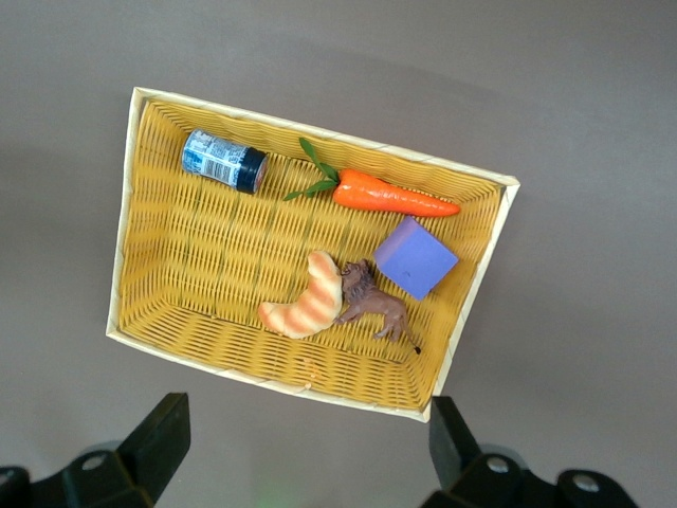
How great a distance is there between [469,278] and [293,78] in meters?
0.288

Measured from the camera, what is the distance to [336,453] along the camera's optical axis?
1.838ft

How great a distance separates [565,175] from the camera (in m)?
0.460

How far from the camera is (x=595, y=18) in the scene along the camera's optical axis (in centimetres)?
42.1

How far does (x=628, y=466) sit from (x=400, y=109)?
0.556 m

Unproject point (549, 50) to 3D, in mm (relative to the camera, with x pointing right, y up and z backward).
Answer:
(221, 218, -429)

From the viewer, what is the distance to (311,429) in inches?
21.74

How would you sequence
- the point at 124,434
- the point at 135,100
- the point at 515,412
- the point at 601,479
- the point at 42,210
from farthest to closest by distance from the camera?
the point at 124,434 → the point at 515,412 → the point at 42,210 → the point at 135,100 → the point at 601,479

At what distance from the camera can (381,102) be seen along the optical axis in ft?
1.471

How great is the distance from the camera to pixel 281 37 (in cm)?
43.6

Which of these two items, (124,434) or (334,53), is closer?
(334,53)

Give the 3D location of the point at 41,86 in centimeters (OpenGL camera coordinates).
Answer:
(-33.7, 19.1, -45.7)

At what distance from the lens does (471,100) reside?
1.458 feet

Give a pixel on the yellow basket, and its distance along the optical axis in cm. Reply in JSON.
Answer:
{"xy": [317, 135], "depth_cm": 39.7}

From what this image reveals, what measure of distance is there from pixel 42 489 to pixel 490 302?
1.551ft

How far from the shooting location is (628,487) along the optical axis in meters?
0.551

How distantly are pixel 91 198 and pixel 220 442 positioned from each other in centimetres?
36.2

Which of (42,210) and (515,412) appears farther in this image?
(515,412)
